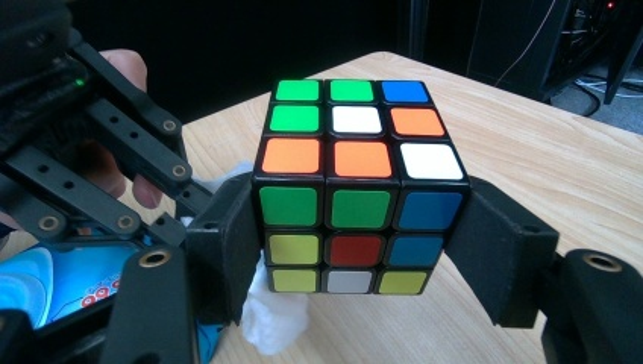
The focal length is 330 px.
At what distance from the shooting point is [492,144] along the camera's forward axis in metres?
0.33

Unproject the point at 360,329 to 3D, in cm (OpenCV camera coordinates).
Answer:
(2.5, 9.3, 20.7)

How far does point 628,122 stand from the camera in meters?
1.31

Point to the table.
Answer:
(533, 152)

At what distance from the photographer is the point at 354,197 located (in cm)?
7.6

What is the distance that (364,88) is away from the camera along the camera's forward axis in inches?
3.98

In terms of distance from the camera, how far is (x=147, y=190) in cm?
14.8

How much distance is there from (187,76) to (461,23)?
4.117 feet

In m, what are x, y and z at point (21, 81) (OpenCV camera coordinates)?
(-0.103, -0.035, 0.113)

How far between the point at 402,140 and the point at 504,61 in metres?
1.63

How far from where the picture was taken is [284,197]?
76mm

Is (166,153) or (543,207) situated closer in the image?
(166,153)

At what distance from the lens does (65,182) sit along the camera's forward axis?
0.379ft

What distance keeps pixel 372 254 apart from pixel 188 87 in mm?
744

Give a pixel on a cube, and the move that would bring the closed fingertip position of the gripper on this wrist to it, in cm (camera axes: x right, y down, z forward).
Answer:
(357, 188), offset (-0.1, -0.7, -3.8)

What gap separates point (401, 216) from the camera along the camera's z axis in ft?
0.26

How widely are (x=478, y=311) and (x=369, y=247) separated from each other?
0.16 metres

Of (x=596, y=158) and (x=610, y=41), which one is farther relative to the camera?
(x=610, y=41)

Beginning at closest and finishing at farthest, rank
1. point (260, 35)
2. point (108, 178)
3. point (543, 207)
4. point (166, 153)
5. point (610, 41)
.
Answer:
point (166, 153), point (108, 178), point (543, 207), point (260, 35), point (610, 41)
